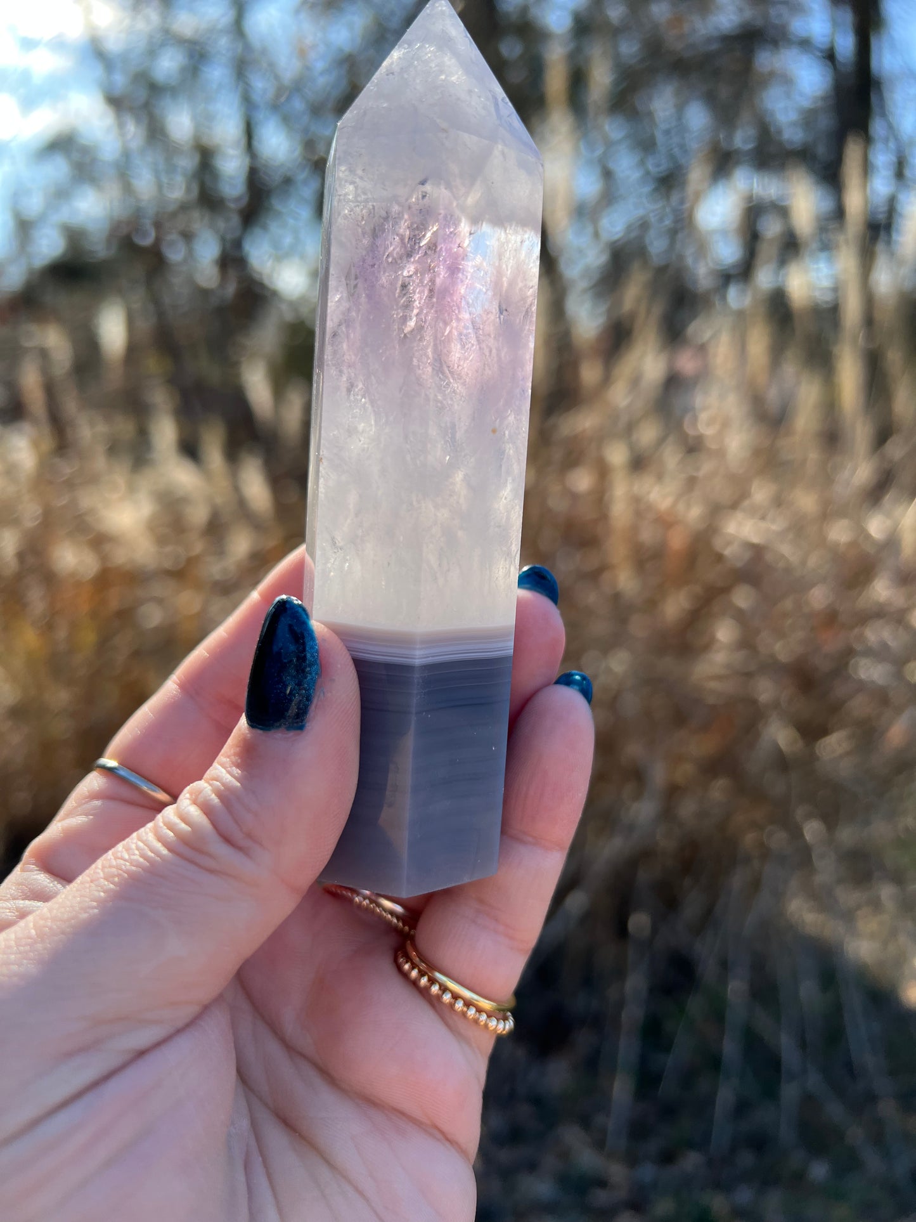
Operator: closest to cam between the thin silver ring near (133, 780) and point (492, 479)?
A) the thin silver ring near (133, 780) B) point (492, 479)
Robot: B)
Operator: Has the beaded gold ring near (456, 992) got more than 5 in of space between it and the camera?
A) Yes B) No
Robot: A)
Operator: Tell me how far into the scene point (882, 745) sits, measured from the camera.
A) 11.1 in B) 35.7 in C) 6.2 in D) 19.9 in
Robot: A)
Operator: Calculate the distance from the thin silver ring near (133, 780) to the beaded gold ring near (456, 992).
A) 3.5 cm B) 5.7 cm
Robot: B)
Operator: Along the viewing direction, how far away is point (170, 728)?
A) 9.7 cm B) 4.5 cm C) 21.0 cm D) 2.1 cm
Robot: C)
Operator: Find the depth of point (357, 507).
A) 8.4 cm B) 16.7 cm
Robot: B)
